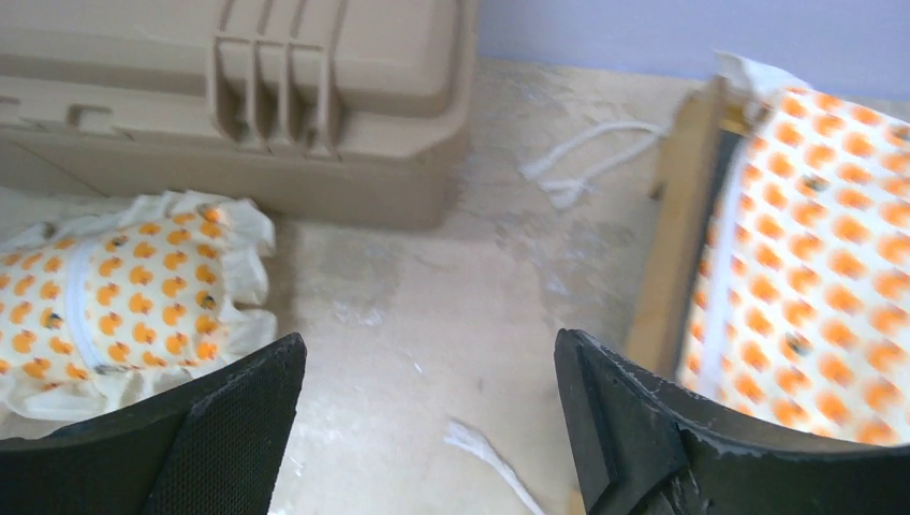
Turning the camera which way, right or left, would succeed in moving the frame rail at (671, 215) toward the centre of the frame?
right
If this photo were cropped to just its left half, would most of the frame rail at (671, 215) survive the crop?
no
